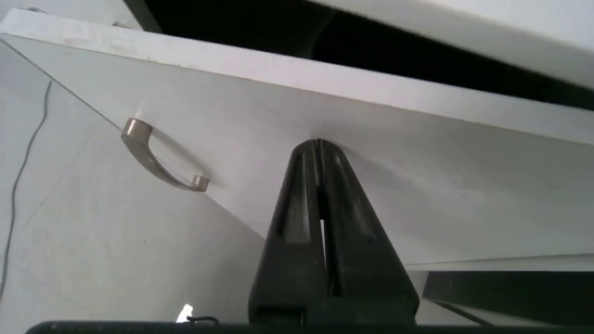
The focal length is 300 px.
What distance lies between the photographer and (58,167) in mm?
1101

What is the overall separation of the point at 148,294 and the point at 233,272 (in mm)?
274

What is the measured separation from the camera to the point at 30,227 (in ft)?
3.417

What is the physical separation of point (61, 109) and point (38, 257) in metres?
0.557

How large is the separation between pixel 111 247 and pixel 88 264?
9.0 centimetres

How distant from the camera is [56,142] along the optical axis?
1138 mm

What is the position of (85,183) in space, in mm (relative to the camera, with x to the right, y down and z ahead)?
(-735, 55, 1067)

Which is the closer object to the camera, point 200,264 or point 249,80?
point 249,80

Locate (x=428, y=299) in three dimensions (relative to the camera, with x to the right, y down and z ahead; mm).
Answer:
(369, 363, 833)

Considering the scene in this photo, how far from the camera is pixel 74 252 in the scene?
3.288 feet

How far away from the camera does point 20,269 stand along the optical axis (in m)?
1.001

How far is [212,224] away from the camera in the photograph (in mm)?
978

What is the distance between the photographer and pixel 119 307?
0.939 m

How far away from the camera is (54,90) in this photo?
3.975ft

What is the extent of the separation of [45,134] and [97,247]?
0.515 m

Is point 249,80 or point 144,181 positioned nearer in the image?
point 249,80

